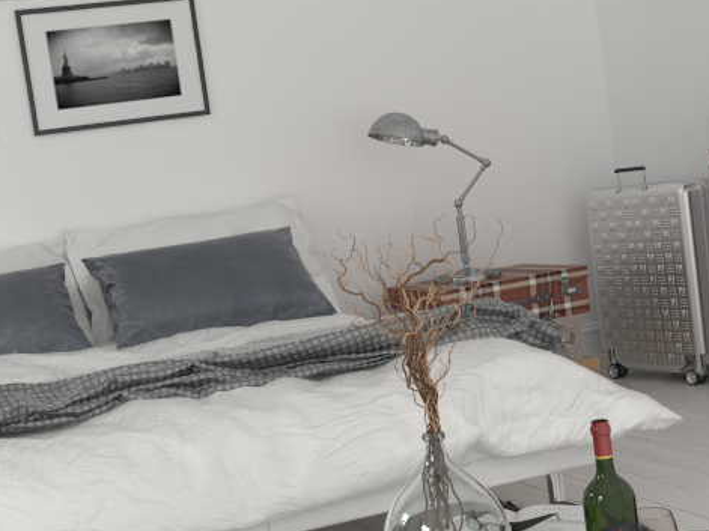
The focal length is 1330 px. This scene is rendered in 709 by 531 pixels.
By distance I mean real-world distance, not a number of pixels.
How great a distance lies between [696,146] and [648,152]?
34 cm

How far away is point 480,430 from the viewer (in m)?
3.26

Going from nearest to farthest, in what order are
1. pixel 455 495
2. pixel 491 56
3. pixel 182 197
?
pixel 455 495, pixel 182 197, pixel 491 56

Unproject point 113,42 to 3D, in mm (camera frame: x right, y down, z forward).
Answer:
(-956, -882, 5287)

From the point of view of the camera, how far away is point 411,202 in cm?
580

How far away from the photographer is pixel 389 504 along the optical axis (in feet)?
10.8

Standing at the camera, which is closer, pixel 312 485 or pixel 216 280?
pixel 312 485

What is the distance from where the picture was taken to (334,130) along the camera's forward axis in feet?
18.6

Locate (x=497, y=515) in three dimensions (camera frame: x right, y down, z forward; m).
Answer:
(0.23, 0.41, 2.19)

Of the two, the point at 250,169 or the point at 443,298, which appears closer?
the point at 443,298

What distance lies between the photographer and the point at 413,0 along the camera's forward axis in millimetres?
5791

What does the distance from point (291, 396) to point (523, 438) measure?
22.9 inches

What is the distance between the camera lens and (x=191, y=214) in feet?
17.2

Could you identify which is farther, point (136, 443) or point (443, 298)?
point (443, 298)

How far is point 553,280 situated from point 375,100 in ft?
3.72

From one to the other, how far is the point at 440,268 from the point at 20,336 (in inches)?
80.5

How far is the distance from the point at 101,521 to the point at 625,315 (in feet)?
10.8

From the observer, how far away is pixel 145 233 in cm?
507

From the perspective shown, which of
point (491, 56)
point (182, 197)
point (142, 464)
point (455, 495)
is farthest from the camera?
point (491, 56)

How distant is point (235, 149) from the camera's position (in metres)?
5.49

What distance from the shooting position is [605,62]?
241 inches

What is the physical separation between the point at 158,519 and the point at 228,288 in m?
1.89

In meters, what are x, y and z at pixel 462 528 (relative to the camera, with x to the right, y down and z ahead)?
(0.17, 0.42, 2.14)
